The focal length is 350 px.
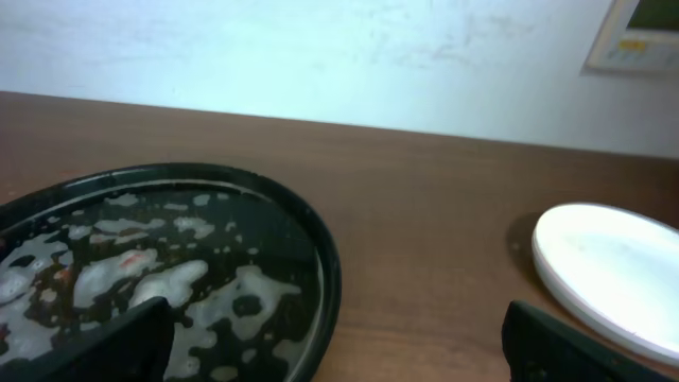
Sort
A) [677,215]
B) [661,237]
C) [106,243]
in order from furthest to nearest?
[677,215] → [661,237] → [106,243]

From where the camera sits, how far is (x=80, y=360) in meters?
0.062

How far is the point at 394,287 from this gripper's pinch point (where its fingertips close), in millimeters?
241

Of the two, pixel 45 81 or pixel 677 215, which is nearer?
pixel 677 215

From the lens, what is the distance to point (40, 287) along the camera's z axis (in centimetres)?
29.3

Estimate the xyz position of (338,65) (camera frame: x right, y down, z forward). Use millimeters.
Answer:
(5, -206, 569)

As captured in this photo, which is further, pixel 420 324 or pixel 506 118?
pixel 506 118

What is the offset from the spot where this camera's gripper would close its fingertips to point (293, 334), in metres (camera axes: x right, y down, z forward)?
(-0.034, 0.079, 0.176)

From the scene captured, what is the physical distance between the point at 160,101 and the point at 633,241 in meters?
0.737

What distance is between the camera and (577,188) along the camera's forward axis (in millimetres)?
491

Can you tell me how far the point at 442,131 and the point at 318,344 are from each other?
1.540ft

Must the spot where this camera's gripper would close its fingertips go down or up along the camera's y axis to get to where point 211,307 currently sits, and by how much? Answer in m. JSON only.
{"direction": "down", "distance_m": 0.063}

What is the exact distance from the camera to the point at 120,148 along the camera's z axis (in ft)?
1.656

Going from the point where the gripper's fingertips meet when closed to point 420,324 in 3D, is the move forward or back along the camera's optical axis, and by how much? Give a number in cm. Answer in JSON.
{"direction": "forward", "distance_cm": 19.6}

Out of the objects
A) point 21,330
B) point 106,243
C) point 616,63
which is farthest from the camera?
point 616,63

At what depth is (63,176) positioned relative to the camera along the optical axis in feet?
1.427

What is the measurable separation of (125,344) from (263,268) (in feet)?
0.832

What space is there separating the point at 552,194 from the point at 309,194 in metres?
0.335

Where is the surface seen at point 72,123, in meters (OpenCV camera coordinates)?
(-0.433, -0.109, 0.560)

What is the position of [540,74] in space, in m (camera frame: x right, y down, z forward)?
(0.329, -0.186, 0.550)

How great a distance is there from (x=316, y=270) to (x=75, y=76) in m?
0.608

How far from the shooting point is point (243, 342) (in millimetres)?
263

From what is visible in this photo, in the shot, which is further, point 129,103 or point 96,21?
point 129,103

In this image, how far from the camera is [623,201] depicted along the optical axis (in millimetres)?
469

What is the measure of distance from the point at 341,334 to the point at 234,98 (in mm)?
476

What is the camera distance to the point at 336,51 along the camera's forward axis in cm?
55.7

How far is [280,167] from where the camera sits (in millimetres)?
488
